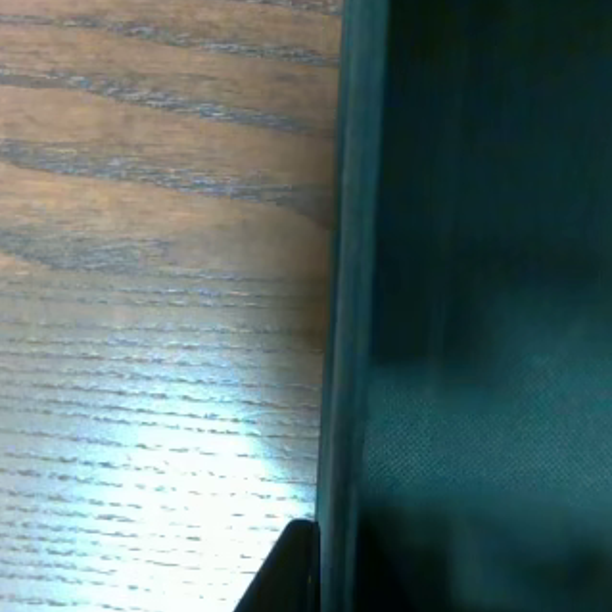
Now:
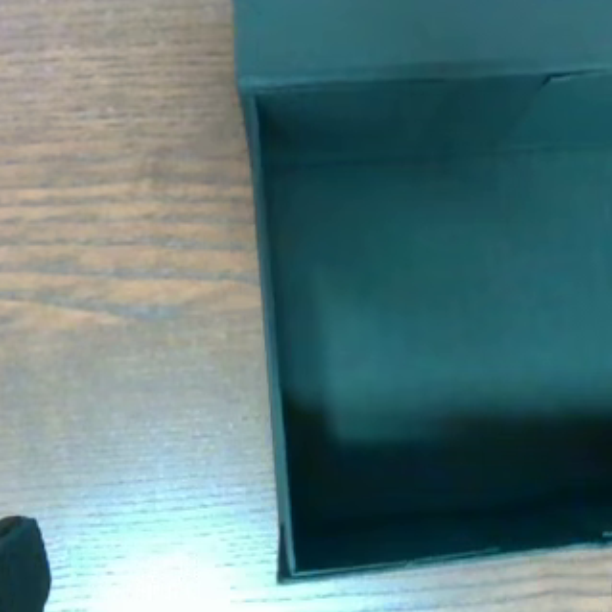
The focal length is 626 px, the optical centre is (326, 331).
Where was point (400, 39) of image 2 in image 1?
out of view
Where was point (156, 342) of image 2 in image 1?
[84, 324]
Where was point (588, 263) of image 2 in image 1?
out of view
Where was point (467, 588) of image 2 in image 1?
out of view
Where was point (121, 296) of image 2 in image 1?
[16, 208]
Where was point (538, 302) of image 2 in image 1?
out of view
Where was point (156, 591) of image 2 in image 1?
out of view
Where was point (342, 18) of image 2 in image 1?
out of view
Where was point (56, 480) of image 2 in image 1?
out of view
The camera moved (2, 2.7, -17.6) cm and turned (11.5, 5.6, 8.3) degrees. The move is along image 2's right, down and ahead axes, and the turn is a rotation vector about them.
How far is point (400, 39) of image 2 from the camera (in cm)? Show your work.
Match in image 1: out of view, so can't triangulate
Depth ≈ 23.8 cm
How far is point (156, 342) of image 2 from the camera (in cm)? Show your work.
Match in image 1: (84, 324)
Lens distortion: small
With the camera's turn undone = (84, 324) rotated by (-11.5, -5.6, -8.3) degrees = (15, 496)
Parallax in y = 496 - 342 = 154 px
Pixels from centre = 496 - 331 = 165 px
Depth = (focal length * move down - pixels from centre * move ahead) / parallax = (626 * 2.7 - 165 * (-17.6)) / 154 = (1690.2 - (-2904)) / 154 = 4594.2 / 154 = 29.8 cm
